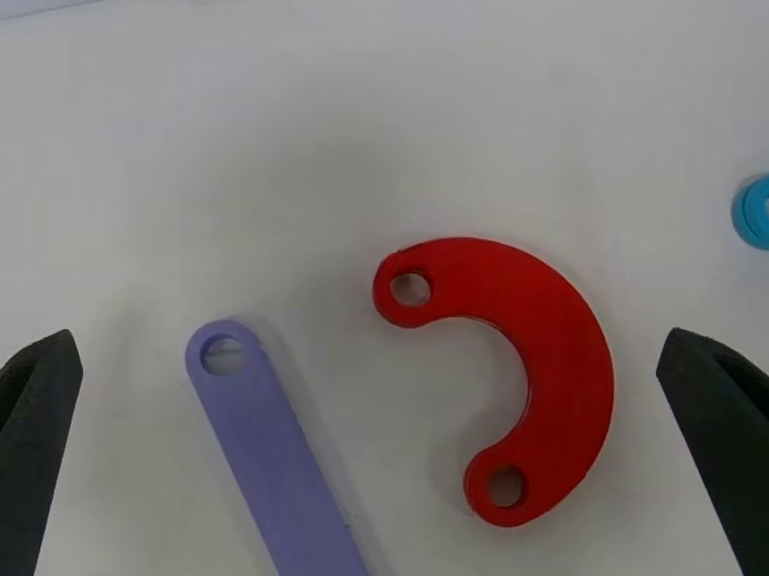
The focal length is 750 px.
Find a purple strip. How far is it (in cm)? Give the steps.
Position in the image: (241, 395)
Endpoints: (253, 517), (326, 484)
Apparent size = √((326 − 253)² + (517 − 484)²) = 80 px
Actual size ≈ 1.8 cm
Distance from the camera = focal length × actual size ÷ apparent size = 750 × 1.8 ÷ 80 = 16.9 cm
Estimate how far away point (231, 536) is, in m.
0.17
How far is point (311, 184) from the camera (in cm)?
18.7
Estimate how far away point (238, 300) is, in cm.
18.3
